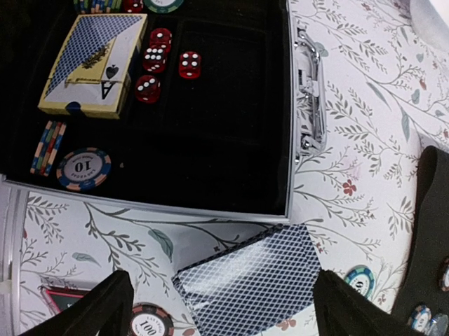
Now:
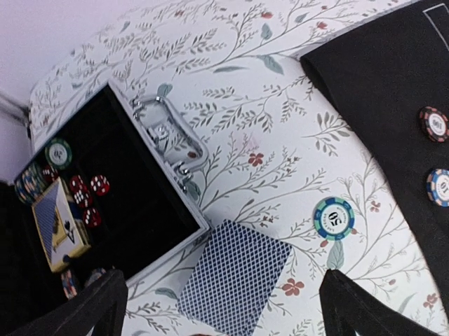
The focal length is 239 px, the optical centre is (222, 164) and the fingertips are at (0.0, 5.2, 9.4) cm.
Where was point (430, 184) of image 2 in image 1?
[416, 313]
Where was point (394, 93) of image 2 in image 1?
out of view
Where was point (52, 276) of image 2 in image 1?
[33, 111]
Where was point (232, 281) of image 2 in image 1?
[259, 287]
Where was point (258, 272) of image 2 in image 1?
[288, 295]
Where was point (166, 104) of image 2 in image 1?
[318, 65]
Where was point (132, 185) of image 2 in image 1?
[226, 100]
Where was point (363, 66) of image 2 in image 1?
out of view
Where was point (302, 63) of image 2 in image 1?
[425, 149]
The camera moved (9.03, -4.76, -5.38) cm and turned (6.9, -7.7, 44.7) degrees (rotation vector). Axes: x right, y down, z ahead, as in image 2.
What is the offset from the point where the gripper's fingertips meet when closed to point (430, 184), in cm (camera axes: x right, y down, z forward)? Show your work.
In image 1: (416, 313)
Lens distortion: too large to triangulate
Estimated depth ≈ 18.1 cm
Right of the camera ≈ 21.3 cm
Down from the camera ≈ 2.0 cm
Offset = (right, down, depth) - fingertips = (21.3, 2.0, 18.1) - (0.0, 5.2, 9.4) = (21.3, -3.2, 8.7) cm
Is that point where the fingertips would close? no
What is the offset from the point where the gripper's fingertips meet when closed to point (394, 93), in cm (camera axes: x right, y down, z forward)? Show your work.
In image 1: out of view, so can't triangulate
Estimated depth ≈ 21.0 cm
Right of the camera ≈ 19.1 cm
Down from the camera ≈ -7.9 cm
Offset = (right, down, depth) - fingertips = (19.1, -7.9, 21.0) - (0.0, 5.2, 9.4) = (19.1, -13.1, 11.6) cm
Is that point where the fingertips would close? no
